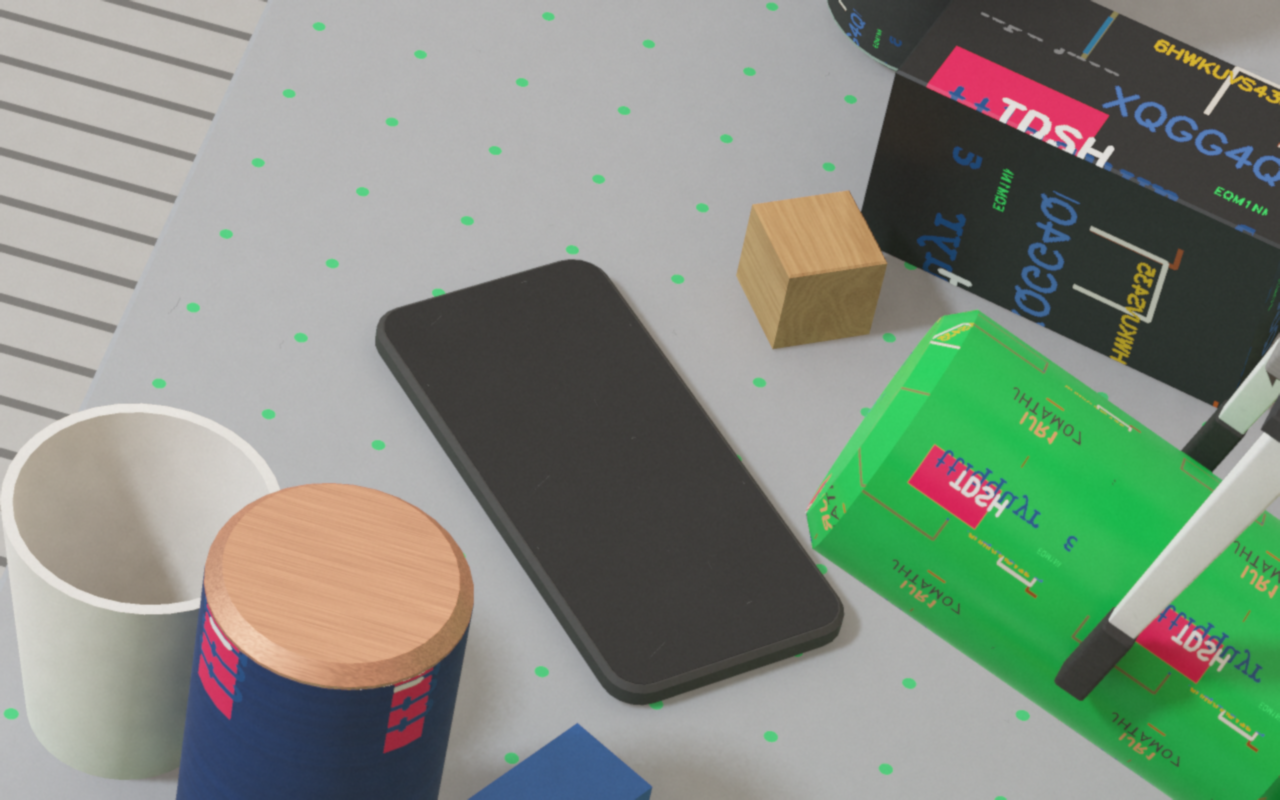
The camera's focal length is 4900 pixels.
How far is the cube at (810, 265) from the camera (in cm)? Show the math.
Real size: about 4.3 cm
Opposite edges: (800, 197), (822, 341)
Size in pixels = sqrt((822 - 800)^2 + (341 - 197)^2) = 146 px
Depth = focal length * real size / size in pixels = 4900 * 4.3 / 146 = 144.3 cm
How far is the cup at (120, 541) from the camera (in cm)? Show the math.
Real size: about 9.7 cm
Opposite edges: (46, 748), (169, 407)
Size in pixels = sqrt((169 - 46)^2 + (748 - 407)^2) = 363 px
Depth = focal length * real size / size in pixels = 4900 * 9.7 / 363 = 130.9 cm
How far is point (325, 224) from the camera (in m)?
1.447
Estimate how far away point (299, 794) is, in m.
1.201
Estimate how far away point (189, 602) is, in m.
1.233
